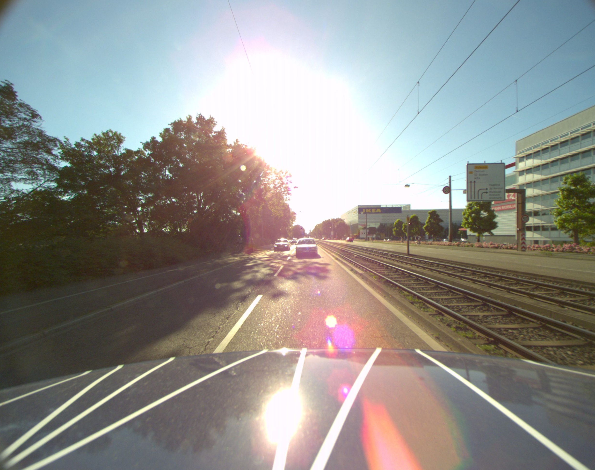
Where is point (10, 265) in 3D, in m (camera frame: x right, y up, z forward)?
(-8.07, -0.87, 6.48)

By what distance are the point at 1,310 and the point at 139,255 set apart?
571cm

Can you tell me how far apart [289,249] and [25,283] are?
2251 cm

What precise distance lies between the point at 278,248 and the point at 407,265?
53.3 ft

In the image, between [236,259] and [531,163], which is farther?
[531,163]

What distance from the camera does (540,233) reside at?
47.9 meters

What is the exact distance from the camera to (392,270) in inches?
436

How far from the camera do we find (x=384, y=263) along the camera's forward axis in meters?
14.1

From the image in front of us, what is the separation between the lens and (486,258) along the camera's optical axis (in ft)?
50.1

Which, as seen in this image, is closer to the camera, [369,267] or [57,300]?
[57,300]

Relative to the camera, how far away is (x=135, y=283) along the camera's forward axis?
8.40 meters

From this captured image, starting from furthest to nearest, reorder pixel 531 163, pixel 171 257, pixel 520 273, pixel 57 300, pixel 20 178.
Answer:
1. pixel 531 163
2. pixel 171 257
3. pixel 520 273
4. pixel 20 178
5. pixel 57 300

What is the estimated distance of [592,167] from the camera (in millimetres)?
38832

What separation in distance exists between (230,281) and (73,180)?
6.74 m

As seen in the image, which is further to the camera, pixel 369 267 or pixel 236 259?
pixel 236 259

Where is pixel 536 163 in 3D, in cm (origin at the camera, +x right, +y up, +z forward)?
(5338, 1589, 4740)

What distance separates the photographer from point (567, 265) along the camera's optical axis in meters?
11.4

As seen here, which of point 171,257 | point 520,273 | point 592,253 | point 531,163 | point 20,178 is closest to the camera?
point 20,178

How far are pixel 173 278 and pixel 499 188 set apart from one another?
26474 mm

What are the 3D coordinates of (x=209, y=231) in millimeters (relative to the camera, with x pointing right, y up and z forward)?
(-7858, 277, 20039)

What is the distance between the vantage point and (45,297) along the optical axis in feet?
22.1

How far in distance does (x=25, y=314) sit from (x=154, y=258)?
722 centimetres

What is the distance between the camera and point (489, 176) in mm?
19587
